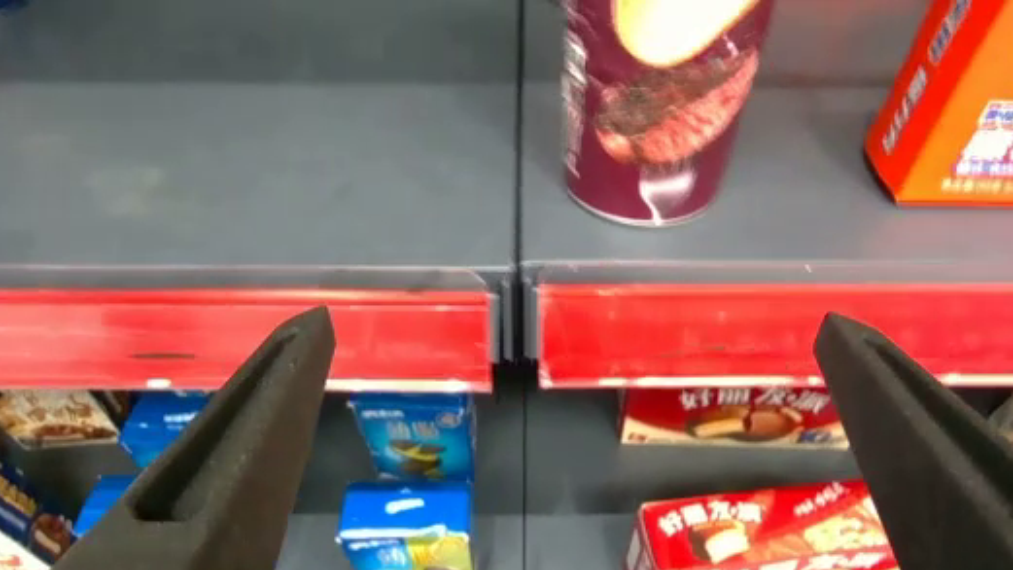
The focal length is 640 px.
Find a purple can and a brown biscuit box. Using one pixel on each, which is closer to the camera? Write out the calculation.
Purple can: pixel (660, 55), depth ≈ 19.8 cm
Brown biscuit box: pixel (763, 547), depth ≈ 48.0 cm
Depths: 19.8 < 48.0
Closer to the camera: purple can
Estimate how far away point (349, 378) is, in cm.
25.0
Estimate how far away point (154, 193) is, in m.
0.269
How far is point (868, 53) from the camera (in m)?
0.335
